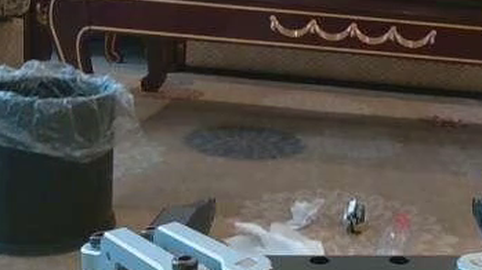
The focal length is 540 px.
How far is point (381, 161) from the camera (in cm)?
156.4
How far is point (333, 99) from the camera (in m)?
2.408
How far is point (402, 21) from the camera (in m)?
1.482
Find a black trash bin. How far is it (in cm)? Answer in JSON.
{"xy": [42, 119], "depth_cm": 83.8}
